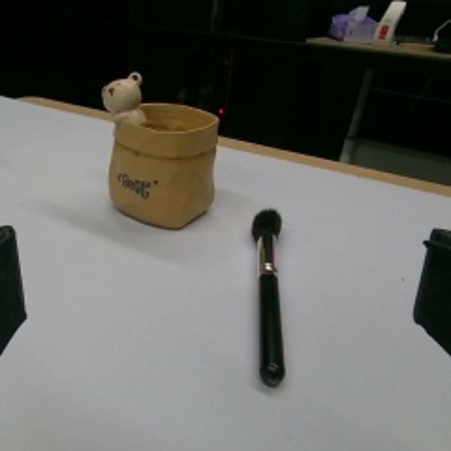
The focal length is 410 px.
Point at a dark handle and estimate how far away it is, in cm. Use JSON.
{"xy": [271, 352], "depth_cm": 19.3}
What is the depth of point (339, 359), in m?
0.20
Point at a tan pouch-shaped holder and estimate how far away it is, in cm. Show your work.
Pixel: (160, 183)
Endpoints: (112, 161), (213, 169)
Size in pixels = sqrt((213 - 112)^2 + (169 - 161)^2) = 101 px
Real size: about 7.7 cm
Distance from the camera = focal length * real size / size in pixels = 410 * 7.7 / 101 = 31.3 cm
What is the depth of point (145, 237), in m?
0.30
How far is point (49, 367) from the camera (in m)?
0.19
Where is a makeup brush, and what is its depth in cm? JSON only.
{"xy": [265, 226], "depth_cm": 29.0}
